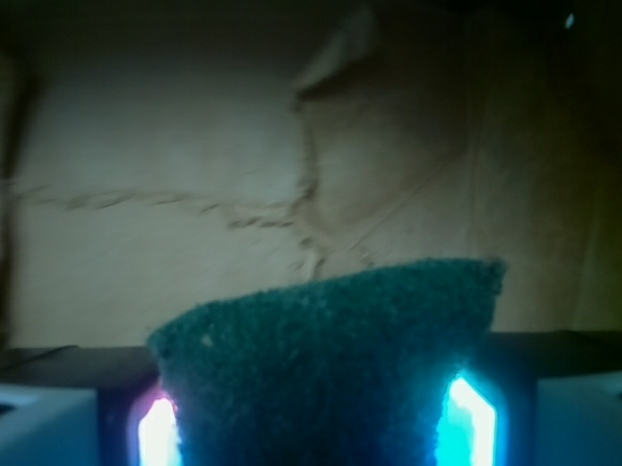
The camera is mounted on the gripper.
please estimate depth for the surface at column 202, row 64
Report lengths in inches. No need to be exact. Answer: 5 in.
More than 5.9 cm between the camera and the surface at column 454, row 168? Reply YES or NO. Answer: YES.
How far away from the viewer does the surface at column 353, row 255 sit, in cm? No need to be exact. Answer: 12 cm.
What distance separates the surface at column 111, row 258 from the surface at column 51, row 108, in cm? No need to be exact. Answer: 6 cm.
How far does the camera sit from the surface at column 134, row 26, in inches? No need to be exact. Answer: 5 in.
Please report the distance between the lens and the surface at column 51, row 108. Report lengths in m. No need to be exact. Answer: 0.12 m.
